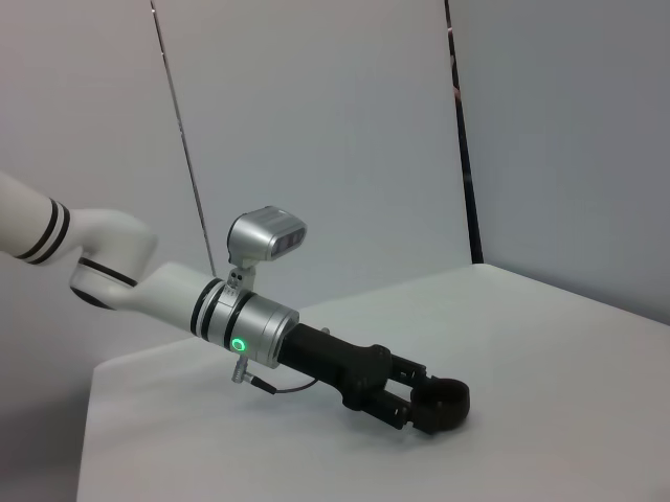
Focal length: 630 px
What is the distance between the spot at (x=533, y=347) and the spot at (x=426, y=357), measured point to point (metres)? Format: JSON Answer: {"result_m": 0.113}
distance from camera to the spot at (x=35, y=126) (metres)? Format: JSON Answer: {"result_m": 0.748}
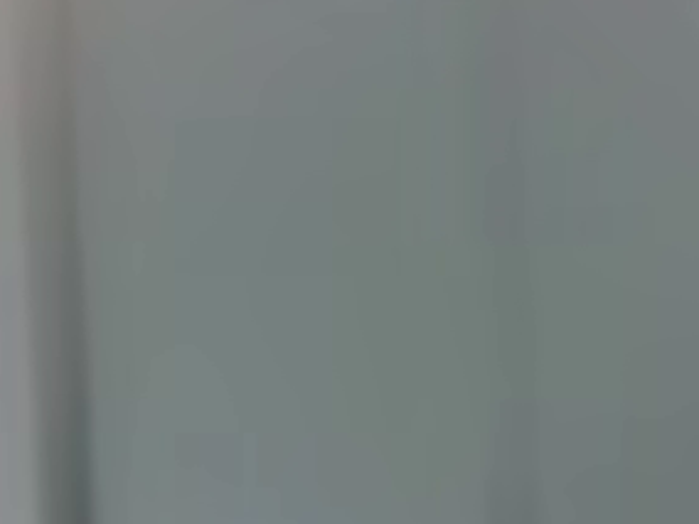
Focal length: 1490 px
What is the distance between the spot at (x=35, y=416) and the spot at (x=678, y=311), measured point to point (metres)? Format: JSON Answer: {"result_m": 0.488}
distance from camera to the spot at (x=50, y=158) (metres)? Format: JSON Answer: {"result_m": 0.949}
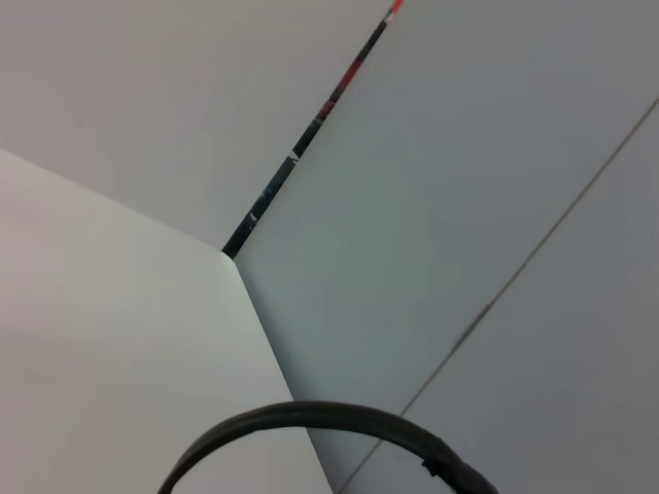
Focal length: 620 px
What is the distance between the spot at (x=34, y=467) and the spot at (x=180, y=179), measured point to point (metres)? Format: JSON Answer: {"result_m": 0.444}
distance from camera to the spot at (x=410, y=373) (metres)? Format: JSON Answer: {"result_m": 0.526}
